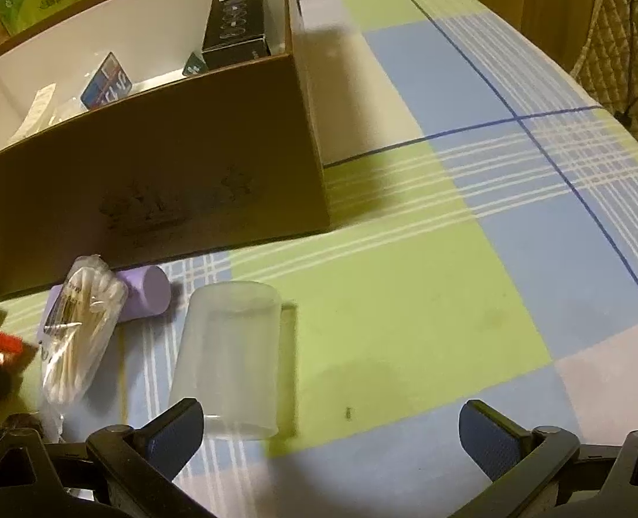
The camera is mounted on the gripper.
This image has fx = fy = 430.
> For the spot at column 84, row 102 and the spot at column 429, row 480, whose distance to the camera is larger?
the spot at column 84, row 102
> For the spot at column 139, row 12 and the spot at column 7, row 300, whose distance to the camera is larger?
the spot at column 139, row 12
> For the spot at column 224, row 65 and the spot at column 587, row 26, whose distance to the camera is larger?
the spot at column 587, row 26
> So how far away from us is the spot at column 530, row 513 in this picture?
6 cm
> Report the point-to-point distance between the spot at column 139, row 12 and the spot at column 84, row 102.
10 cm
